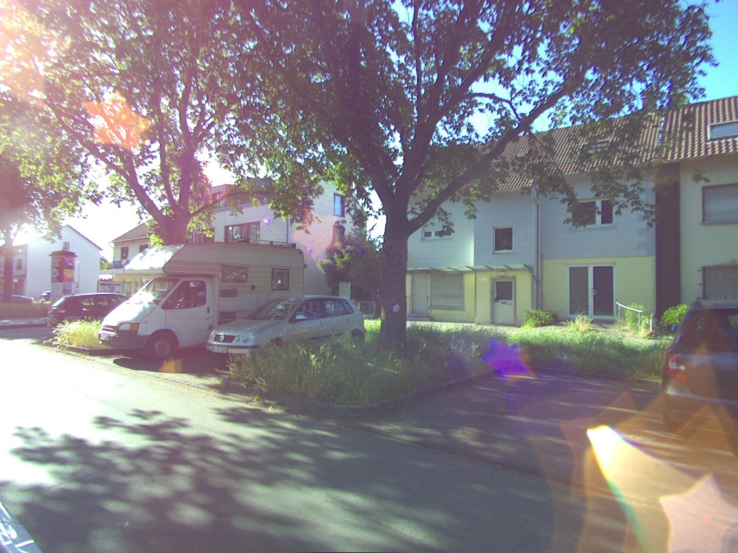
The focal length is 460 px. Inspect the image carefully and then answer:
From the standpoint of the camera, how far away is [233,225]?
34041 millimetres

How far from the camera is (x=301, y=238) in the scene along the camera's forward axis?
31.2 m

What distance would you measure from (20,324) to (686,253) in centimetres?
2893

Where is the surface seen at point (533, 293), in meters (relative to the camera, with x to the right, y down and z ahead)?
(7.26, 0.73, 20.64)

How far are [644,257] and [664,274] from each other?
3.15 feet

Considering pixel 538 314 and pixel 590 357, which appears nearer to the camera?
pixel 590 357

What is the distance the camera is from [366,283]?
27734 millimetres

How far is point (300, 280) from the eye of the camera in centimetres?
1305

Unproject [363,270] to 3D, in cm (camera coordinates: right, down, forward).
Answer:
(-32, -33, 2782)

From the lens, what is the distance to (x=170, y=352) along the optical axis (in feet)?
33.8

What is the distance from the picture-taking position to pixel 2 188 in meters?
23.4

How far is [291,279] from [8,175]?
2034 centimetres

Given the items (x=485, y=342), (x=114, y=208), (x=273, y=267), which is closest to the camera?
(x=485, y=342)

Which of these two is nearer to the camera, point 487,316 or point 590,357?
point 590,357

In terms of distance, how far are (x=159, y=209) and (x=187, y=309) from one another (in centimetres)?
573

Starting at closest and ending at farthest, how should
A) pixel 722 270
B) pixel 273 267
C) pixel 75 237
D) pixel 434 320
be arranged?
1. pixel 434 320
2. pixel 273 267
3. pixel 722 270
4. pixel 75 237

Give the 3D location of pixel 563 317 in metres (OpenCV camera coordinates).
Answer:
(8.52, 1.75, 20.48)

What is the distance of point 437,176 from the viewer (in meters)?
12.0

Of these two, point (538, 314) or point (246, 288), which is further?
point (538, 314)

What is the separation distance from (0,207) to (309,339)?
79.2 ft

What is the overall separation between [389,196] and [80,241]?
6899 centimetres

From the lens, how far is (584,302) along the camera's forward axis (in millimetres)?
20197

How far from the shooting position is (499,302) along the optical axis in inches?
856
